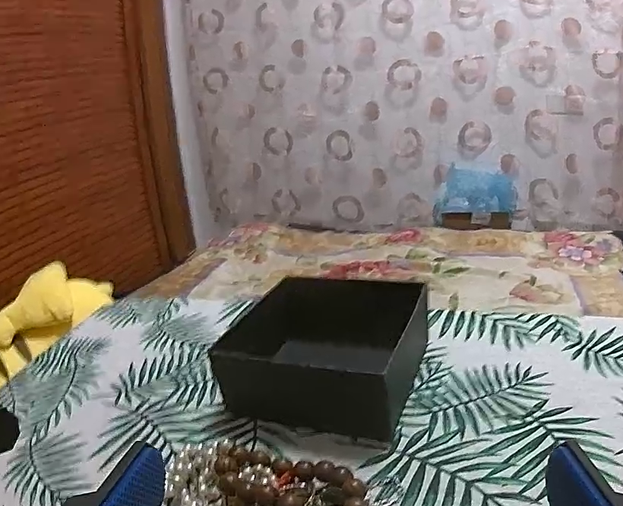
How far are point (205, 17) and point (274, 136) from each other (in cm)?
77.1

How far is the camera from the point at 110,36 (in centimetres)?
124.7

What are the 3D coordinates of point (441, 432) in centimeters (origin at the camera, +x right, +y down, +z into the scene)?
(8.4, 11.7, 28.2)

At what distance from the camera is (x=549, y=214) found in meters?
1.973

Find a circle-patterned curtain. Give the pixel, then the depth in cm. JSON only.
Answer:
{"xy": [420, 71], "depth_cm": 200.5}

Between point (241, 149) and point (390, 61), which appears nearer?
point (390, 61)

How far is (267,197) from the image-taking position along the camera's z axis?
2445 mm

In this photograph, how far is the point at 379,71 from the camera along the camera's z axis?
6.755 ft

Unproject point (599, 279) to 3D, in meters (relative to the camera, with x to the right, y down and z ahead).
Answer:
(0.771, 0.050, 1.094)

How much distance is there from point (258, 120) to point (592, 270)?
67.96 inches

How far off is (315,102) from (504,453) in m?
2.125

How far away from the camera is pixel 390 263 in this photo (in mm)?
1361

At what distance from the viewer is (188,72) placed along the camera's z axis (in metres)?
2.346

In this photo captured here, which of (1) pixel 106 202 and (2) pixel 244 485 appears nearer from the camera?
(2) pixel 244 485

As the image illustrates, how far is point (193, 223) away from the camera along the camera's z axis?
2.650m

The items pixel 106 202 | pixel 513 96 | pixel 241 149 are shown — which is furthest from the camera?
pixel 241 149

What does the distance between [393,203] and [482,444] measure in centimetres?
203.3

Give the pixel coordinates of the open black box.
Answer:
[329, 356]

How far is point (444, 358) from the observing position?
1.190 feet

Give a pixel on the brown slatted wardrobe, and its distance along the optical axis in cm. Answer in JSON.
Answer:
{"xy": [2, 56], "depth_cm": 88.5}
